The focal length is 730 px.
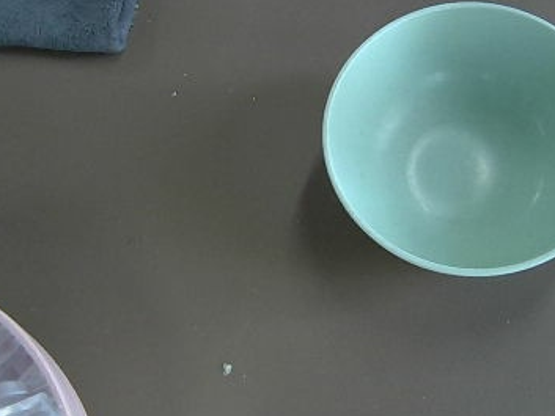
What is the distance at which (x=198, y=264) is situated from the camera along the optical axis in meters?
0.387

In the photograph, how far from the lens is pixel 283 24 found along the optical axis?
0.423 meters

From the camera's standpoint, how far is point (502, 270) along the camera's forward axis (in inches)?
12.05

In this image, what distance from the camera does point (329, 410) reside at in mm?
356

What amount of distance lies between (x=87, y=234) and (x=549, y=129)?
0.248 m

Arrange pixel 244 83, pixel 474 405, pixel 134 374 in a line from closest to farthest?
pixel 474 405 → pixel 134 374 → pixel 244 83

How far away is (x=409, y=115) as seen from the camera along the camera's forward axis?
37.5cm

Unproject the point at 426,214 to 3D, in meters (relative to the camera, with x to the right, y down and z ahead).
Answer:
(0.076, 0.003, 0.366)

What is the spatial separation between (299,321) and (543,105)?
162 mm

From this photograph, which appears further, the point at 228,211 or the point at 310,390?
the point at 228,211

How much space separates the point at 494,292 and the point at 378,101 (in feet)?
0.369

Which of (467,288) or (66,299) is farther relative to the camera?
(66,299)

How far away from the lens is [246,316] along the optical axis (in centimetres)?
37.6

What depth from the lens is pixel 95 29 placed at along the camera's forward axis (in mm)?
421

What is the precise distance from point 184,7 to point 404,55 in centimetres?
14.9

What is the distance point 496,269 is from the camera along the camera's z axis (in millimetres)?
307

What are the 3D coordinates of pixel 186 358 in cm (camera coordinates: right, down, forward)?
(-4.6, 7.6, 37.4)

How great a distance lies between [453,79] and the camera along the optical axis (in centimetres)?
36.8

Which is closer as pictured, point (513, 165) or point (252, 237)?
point (513, 165)

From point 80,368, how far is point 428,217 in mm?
194

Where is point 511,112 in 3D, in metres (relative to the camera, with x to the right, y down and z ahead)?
(0.119, -0.049, 0.364)

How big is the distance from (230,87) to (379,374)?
0.588 ft

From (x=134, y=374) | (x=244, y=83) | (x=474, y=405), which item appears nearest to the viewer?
(x=474, y=405)
